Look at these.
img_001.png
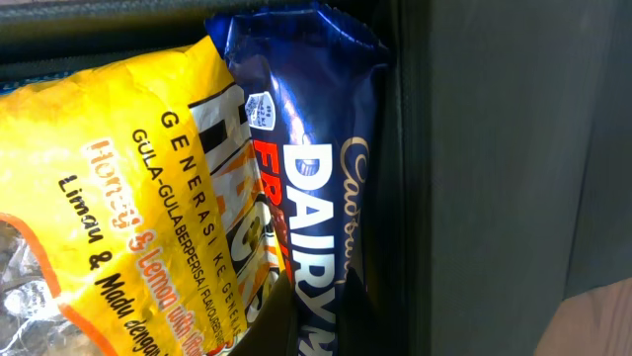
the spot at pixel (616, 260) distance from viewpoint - 23.4 centimeters
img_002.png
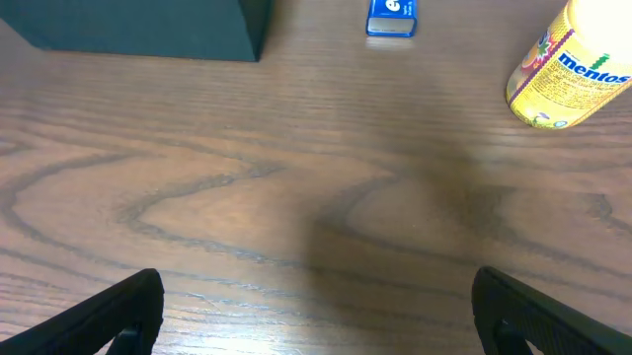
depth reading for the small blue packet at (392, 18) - 24.9 centimeters
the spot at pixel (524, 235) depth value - 19.9 centimeters
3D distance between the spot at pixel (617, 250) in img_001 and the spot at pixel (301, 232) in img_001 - 27.9 centimeters
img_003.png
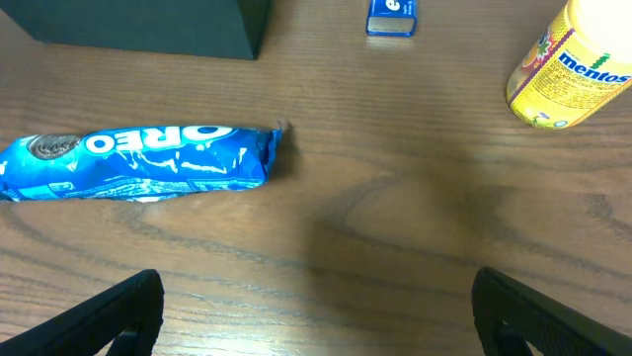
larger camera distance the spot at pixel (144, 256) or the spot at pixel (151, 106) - the spot at pixel (151, 106)
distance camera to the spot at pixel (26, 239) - 21.4 centimeters
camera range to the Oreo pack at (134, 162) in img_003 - 18.3 centimeters
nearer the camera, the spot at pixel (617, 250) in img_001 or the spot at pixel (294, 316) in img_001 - the spot at pixel (294, 316) in img_001
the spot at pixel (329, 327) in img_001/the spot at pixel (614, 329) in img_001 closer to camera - the spot at pixel (329, 327) in img_001
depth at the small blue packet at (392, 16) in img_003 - 24.7 centimeters
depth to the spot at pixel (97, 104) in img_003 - 25.4 centimeters
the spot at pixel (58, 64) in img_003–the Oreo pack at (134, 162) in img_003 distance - 17.0 centimeters
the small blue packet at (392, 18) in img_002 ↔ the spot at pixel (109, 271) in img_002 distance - 27.0 centimeters
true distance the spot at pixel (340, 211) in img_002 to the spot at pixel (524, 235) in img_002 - 11.5 centimeters
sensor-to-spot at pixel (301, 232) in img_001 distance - 7.1 centimeters
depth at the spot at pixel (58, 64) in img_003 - 27.2 centimeters
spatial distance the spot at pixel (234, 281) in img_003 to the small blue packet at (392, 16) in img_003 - 22.4 centimeters
